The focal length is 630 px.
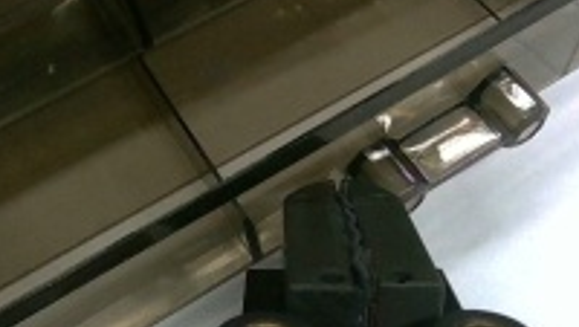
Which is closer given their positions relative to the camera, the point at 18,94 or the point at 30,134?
the point at 18,94

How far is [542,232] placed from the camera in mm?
117

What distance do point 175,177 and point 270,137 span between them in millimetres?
21

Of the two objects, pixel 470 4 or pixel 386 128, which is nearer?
pixel 386 128

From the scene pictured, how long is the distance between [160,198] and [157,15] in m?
0.035

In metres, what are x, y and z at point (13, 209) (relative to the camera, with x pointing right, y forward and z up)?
(-0.053, 0.118, -0.009)

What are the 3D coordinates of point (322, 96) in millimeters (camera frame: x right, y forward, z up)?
(7, 129, 13)

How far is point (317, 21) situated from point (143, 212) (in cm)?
5.5

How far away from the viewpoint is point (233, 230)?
0.304ft

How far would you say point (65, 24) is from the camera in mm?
85

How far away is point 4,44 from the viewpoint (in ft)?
0.270

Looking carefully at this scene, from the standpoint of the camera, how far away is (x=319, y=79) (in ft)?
0.430

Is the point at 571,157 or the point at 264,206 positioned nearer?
the point at 264,206

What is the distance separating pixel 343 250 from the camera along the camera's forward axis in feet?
0.262

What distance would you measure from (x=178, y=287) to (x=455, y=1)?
8.3 centimetres

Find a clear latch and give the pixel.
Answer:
(458, 131)

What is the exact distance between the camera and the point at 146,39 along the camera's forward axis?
0.095m

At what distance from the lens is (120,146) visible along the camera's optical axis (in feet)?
0.392
